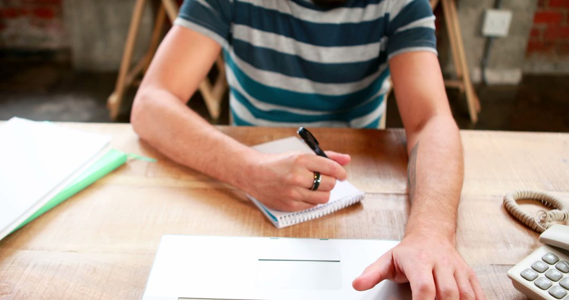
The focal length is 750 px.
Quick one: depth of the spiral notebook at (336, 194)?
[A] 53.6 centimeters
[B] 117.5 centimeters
B
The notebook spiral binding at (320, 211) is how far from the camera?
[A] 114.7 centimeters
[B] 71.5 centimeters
A
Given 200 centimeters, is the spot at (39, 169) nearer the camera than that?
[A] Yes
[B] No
A
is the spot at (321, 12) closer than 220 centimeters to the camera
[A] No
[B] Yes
B
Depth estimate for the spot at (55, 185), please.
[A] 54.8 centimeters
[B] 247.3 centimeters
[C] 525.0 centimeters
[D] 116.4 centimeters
D
